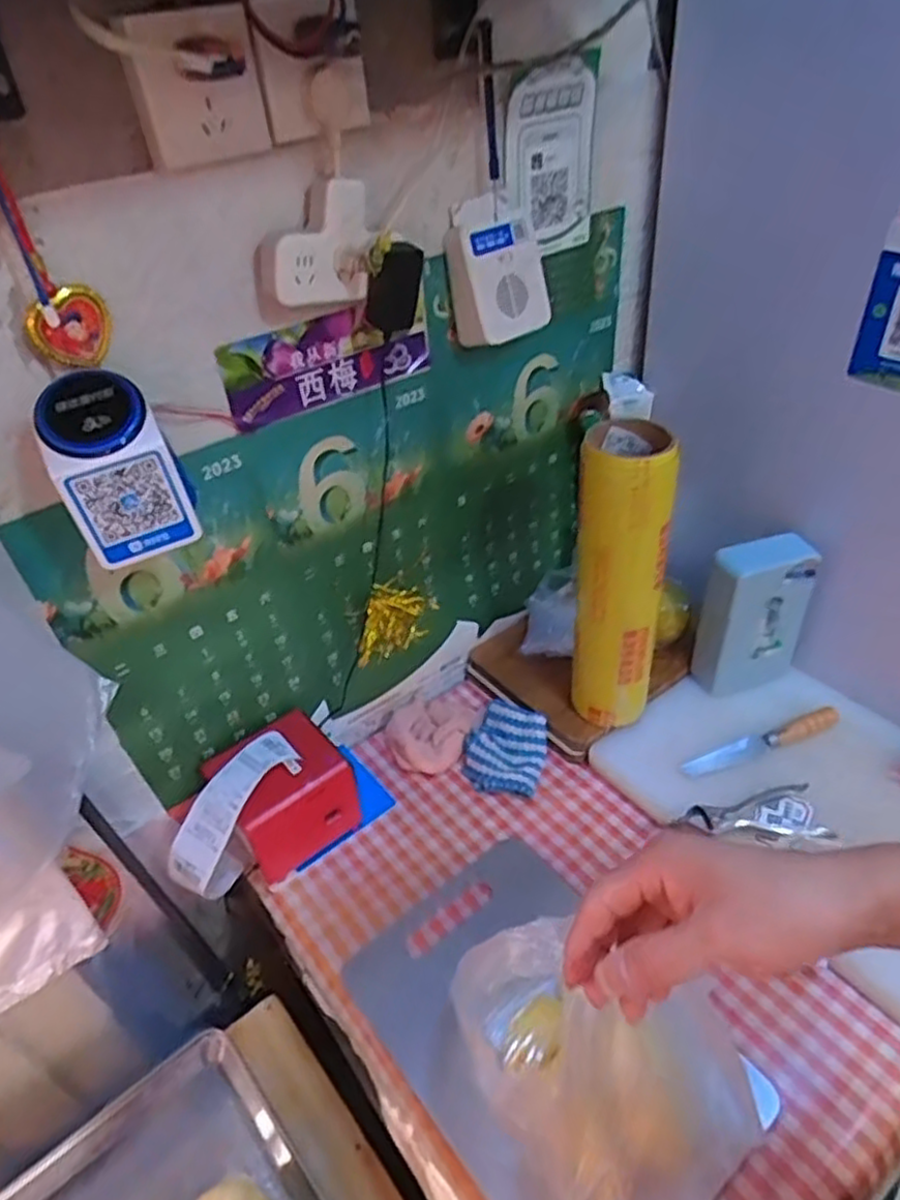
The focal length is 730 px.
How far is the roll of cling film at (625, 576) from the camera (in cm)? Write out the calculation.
Opposite edges: (631, 420), (619, 727)
Real size ~ 33.4 cm
Size in the image = sqrt((631 - 619)**2 + (727 - 420)**2) = 307 px
Depth = focal length * real size / size in the image = 730 * 33.4 / 307 = 79.4 cm
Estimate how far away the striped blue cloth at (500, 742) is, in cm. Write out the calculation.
Opposite edges: (497, 698), (497, 794)
Real size ~ 11.6 cm
Size in the image = 794 - 698 = 96 px
Depth = focal length * real size / size in the image = 730 * 11.6 / 96 = 88.2 cm
